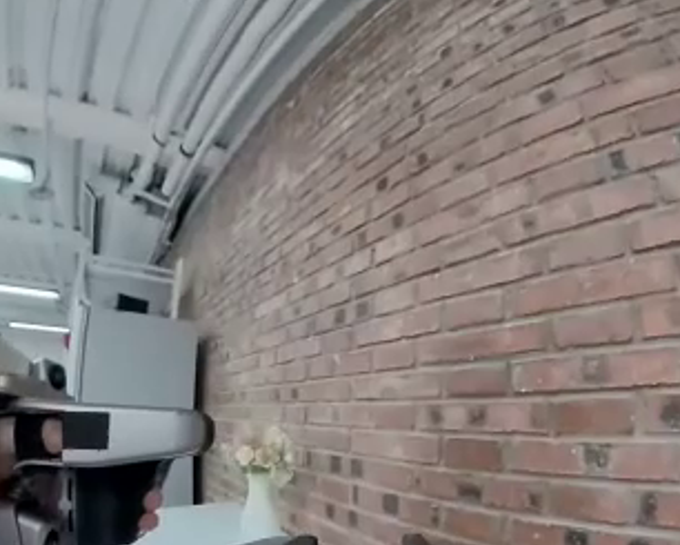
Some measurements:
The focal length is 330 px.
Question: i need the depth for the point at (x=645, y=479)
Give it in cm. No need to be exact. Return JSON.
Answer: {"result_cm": 28}

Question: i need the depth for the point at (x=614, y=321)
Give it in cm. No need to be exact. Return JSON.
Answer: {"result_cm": 38}

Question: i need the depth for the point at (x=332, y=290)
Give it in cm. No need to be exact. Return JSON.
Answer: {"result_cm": 91}

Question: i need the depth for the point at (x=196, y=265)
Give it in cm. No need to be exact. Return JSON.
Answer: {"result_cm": 219}

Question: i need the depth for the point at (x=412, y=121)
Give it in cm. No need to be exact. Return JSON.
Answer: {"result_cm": 85}

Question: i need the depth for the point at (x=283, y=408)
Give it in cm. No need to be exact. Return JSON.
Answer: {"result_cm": 96}

